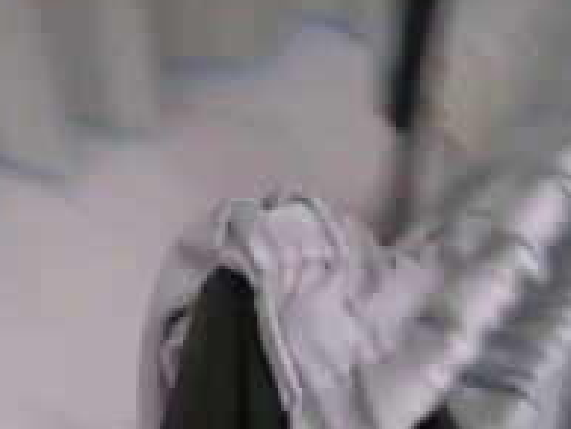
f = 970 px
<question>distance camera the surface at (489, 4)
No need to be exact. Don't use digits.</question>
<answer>one hundred seventy-nine centimetres</answer>
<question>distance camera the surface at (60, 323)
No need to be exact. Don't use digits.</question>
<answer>one hundred thirty centimetres</answer>
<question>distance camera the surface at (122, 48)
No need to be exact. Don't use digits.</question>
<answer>one hundred forty-two centimetres</answer>
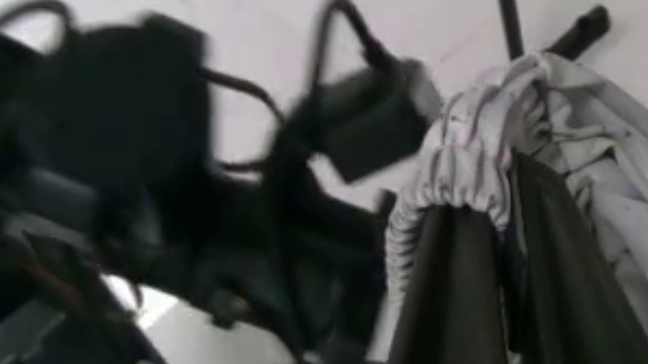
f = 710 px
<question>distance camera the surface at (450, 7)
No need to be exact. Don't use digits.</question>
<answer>one hundred twenty-nine centimetres</answer>
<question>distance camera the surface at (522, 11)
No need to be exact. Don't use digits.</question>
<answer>one hundred twenty-three centimetres</answer>
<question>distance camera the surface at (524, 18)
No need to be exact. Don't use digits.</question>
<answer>one hundred twenty-two centimetres</answer>
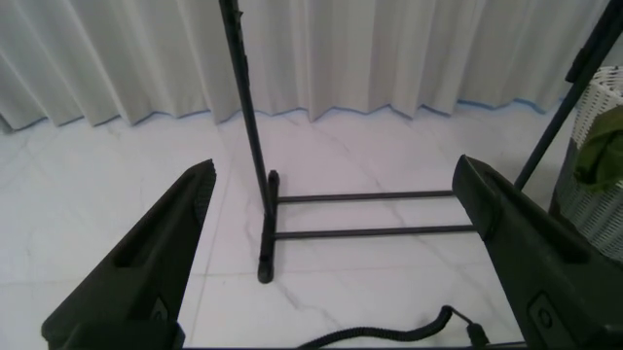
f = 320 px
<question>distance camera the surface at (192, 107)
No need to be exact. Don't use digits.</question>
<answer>one hundred thirty-nine centimetres</answer>
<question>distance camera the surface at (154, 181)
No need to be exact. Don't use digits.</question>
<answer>one hundred twelve centimetres</answer>
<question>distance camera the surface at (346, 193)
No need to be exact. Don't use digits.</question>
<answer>one hundred five centimetres</answer>
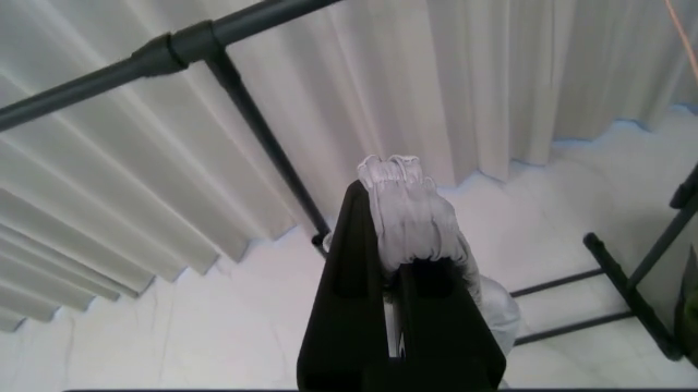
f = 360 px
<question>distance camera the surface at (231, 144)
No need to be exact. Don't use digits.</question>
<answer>one hundred eighteen centimetres</answer>
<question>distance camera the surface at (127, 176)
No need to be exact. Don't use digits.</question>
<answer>one hundred sixteen centimetres</answer>
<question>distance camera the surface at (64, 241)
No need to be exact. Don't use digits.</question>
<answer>one hundred thirty-four centimetres</answer>
